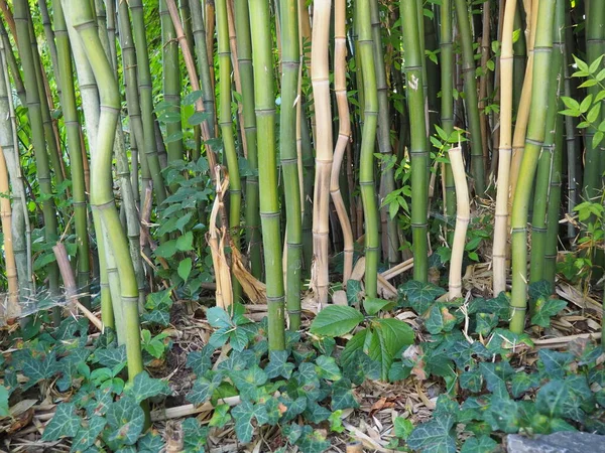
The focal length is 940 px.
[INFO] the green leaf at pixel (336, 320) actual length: 0.4ft
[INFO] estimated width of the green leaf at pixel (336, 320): 0.2ft
